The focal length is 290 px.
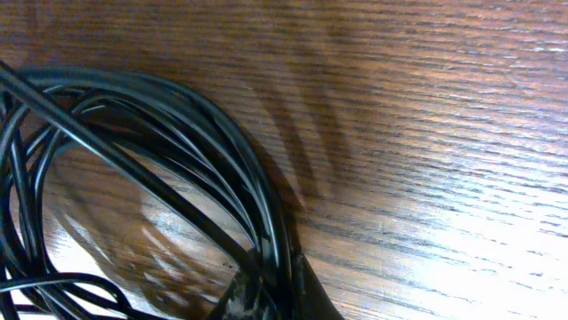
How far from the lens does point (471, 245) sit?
0.079m

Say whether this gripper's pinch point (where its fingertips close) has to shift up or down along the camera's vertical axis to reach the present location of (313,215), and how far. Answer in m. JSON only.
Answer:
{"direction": "up", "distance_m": 0.017}

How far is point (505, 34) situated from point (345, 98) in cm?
3.6

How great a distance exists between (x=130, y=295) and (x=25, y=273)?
0.040 metres

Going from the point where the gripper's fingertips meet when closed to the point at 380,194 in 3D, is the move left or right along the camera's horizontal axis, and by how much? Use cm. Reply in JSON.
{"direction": "right", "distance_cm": 2.8}

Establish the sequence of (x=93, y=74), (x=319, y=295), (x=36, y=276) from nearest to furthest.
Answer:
(x=319, y=295)
(x=93, y=74)
(x=36, y=276)

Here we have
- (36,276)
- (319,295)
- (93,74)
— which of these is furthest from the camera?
(36,276)

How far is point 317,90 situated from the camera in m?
0.076

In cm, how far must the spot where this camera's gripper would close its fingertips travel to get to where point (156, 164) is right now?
5.3

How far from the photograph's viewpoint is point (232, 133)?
8.4cm

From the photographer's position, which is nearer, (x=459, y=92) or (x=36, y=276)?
(x=459, y=92)

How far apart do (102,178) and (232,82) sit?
0.222 feet

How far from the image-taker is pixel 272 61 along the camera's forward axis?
0.076 metres

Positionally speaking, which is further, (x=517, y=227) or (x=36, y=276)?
(x=36, y=276)

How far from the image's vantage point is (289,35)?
73 mm

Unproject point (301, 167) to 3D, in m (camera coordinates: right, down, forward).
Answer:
(0.006, 0.003, 0.085)

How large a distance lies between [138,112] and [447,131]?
3.52 inches

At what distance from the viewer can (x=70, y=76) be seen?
0.300 ft

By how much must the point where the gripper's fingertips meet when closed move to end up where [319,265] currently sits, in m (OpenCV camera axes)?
(0.013, 0.000, 0.000)

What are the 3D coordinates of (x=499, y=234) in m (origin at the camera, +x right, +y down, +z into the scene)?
(0.058, 0.020, 0.076)

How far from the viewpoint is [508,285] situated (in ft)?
0.262

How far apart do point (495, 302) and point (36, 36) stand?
0.541 feet

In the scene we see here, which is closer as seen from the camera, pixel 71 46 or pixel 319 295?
pixel 319 295

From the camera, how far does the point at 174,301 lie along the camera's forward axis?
0.122 meters

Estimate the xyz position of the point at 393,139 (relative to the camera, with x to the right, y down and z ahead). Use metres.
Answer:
(0.029, -0.005, 0.075)

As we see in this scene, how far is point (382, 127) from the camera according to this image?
7.4 centimetres

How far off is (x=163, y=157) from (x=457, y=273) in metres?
0.097
